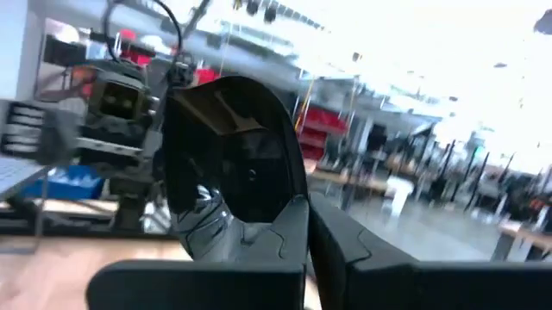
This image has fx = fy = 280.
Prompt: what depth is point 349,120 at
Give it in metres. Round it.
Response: Maybe 4.68 metres.

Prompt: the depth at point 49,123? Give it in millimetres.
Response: I'd say 270 millimetres.

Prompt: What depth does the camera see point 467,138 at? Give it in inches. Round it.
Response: Estimated at 181 inches.

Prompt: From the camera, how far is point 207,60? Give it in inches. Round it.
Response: Roughly 166 inches from the viewpoint.

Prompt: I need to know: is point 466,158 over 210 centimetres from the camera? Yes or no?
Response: Yes

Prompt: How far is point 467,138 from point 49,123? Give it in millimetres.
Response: Best guess: 5494 millimetres.

